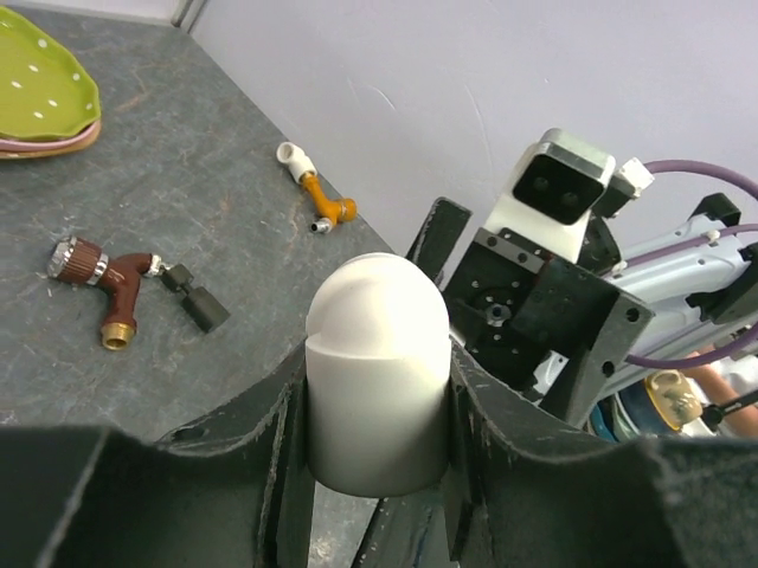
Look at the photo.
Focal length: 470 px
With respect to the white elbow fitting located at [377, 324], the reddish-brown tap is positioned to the left in the frame.
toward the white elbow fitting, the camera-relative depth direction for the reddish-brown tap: closer
